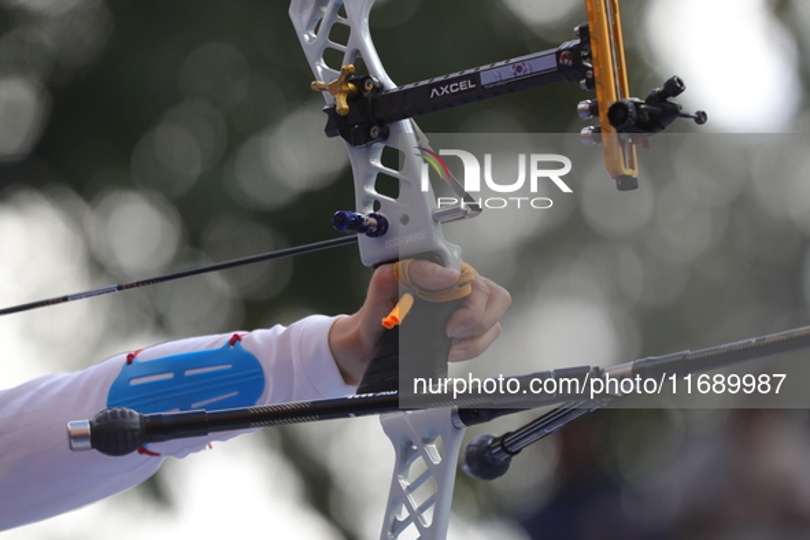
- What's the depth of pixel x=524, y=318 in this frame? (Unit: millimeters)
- 1107 millimeters
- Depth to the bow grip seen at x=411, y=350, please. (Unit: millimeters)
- 1166 millimeters
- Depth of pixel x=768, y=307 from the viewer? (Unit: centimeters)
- 100.8 centimeters
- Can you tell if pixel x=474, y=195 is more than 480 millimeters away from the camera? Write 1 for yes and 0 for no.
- 1
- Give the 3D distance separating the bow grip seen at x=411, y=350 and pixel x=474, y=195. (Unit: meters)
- 0.127 meters
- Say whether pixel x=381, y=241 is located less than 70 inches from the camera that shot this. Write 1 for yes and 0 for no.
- 1
